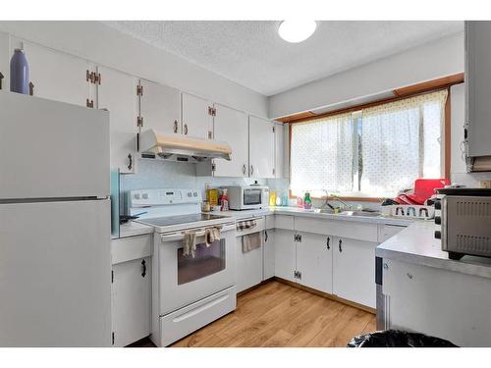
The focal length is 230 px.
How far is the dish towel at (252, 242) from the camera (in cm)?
267.2
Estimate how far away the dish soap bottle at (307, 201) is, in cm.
308.0
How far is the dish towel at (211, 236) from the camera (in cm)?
203.7
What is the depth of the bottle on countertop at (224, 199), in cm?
290.4
